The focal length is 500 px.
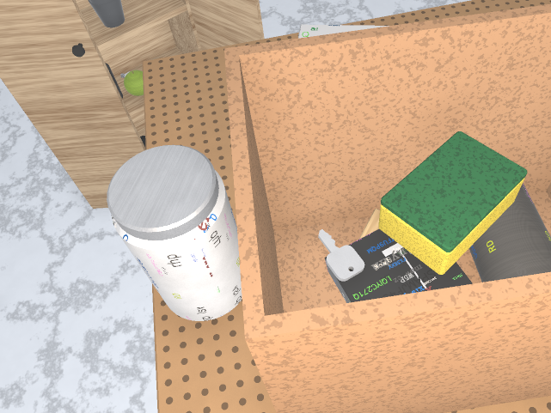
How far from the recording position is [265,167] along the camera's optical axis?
0.42 meters

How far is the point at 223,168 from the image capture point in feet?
1.83

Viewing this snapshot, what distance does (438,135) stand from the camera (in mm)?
408

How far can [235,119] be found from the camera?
11.43 inches

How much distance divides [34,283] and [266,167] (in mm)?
1367

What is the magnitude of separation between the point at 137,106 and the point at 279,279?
1236 mm

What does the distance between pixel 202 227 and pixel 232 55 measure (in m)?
0.12

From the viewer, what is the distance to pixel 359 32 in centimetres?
32.6

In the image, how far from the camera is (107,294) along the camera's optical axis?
4.923 ft

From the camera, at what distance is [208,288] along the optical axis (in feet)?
1.33

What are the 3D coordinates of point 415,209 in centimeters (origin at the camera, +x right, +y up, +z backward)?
(9.5, -0.2, -33.1)

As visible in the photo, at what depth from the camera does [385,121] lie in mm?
388

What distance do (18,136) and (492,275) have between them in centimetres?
194.2

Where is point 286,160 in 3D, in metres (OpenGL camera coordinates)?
(0.009, 0.038, -0.415)
